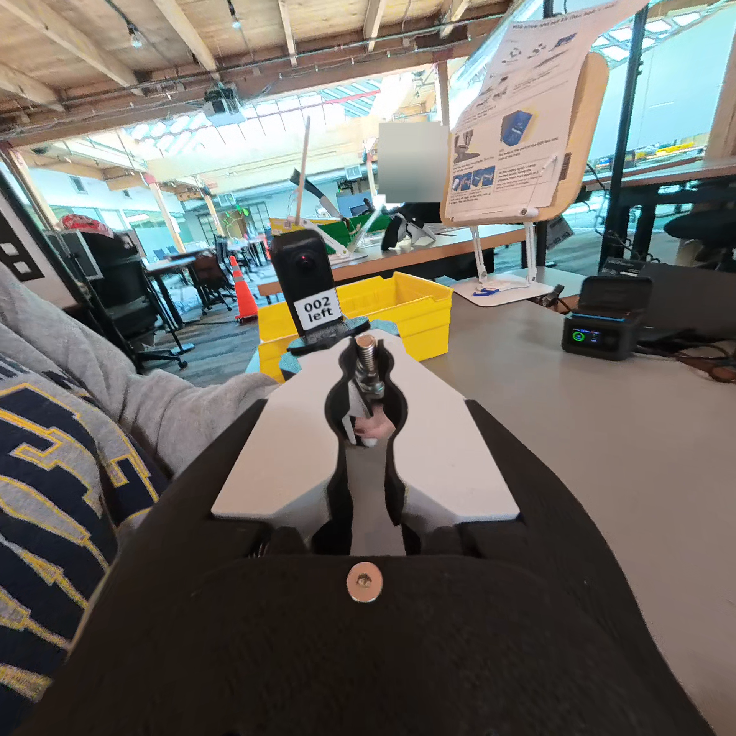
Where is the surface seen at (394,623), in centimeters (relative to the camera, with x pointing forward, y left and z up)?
(4.5, -0.4, -3.8)

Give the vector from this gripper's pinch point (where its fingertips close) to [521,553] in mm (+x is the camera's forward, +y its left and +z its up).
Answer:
(-96, -29, -48)

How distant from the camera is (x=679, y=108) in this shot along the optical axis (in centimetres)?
313.2

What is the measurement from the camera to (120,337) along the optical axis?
2.181 meters

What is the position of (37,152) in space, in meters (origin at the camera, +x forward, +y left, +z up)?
(4.930, 5.279, 3.443)

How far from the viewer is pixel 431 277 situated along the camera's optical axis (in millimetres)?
892

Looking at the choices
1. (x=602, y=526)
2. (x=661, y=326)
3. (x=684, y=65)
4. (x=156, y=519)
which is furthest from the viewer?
(x=684, y=65)

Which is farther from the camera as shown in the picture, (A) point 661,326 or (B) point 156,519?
(A) point 661,326

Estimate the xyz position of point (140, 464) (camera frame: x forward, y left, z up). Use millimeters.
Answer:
(277, 205, -87)

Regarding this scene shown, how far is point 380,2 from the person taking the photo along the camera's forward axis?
3814 mm

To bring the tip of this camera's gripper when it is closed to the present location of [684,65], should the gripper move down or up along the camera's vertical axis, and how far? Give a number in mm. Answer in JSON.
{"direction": "up", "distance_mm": 3000}

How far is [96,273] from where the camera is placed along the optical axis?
198.1 centimetres

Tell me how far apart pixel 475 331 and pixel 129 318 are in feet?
8.779

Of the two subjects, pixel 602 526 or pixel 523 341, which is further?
pixel 523 341

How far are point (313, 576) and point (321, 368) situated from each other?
0.069 m

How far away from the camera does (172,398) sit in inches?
13.60

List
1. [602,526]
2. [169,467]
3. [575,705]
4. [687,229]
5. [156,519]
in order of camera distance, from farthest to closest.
[687,229]
[169,467]
[602,526]
[156,519]
[575,705]

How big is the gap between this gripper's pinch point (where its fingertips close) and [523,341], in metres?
0.405

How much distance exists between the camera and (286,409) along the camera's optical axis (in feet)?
0.302

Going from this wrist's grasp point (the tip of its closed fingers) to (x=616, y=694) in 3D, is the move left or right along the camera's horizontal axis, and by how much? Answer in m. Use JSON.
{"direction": "right", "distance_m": 0.032}

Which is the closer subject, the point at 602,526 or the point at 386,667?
the point at 386,667

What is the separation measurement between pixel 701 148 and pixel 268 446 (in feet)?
16.448

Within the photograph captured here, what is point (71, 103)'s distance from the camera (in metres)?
4.369

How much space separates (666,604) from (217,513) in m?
0.248

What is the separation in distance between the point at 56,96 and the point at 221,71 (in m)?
2.372

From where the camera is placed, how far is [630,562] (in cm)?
19.4

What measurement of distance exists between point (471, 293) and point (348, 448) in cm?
54.2
